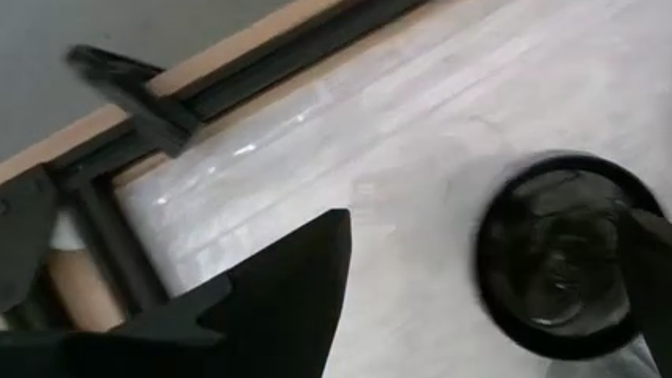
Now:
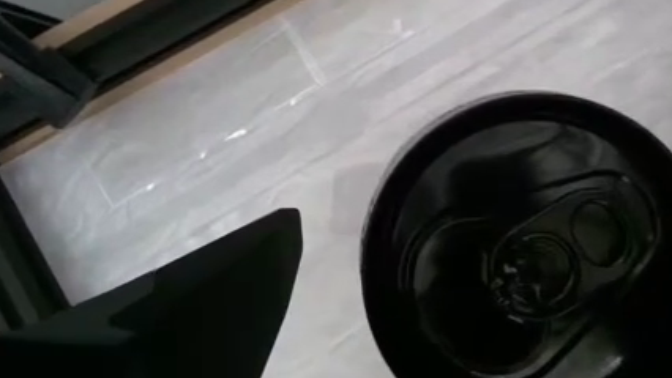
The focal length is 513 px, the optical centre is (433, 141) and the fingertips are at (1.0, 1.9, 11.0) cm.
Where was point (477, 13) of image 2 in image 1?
[497, 61]
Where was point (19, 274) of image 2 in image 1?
[139, 274]
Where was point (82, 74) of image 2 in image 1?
[192, 115]
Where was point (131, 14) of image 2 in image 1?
[233, 65]
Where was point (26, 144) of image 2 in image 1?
[140, 169]
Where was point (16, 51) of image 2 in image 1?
[140, 96]
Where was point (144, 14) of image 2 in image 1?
[243, 65]
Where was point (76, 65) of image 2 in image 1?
[187, 108]
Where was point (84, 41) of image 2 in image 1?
[194, 88]
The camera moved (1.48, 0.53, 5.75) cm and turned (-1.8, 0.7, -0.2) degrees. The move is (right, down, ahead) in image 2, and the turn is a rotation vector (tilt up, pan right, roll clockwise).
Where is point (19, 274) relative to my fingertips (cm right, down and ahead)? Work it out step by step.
Same point in image 1: (139, 274)
Lens distortion: small
Without the rotation = (139, 274) rotated by (1.8, -0.7, 0.2) degrees = (132, 257)
Parallax in x = 132 - 19 = 113 px
Pixels from centre = 132 - 433 = -301 px
Depth = (focal length * move right - pixels from centre * move ahead) / parallax = (513 * 1.48 - (-301) * 5.75) / 113 = (759.24 - (-1730.75)) / 113 = 2489.99 / 113 = 22.0 cm
Right of the camera ~ -18.0 cm
Down from the camera ~ 5.8 cm
Offset = (right, down, depth) - fingertips = (-18.0, 5.8, 22.0) - (1.0, 1.9, 11.0) = (-19.0, 3.9, 11.0) cm
Between the fingers? no
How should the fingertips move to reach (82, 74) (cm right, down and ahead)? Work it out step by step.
Same point in image 1: (192, 115)
Lens distortion: small
Without the rotation = (192, 115) rotated by (1.8, -0.7, 0.2) degrees = (184, 98)
Parallax in x = 184 - 82 = 102 px
Pixels from centre = 184 - 433 = -249 px
Depth = (focal length * move right - pixels from centre * move ahead) / parallax = (513 * 1.48 - (-249) * 5.75) / 102 = (759.24 - (-1431.75)) / 102 = 2190.99 / 102 = 21.5 cm
Right of the camera ~ -14.9 cm
Down from the camera ~ -2.8 cm
Offset = (right, down, depth) - fingertips = (-14.9, -2.8, 21.5) - (1.0, 1.9, 11.0) = (-15.9, -4.7, 10.5) cm
Between the fingers? no
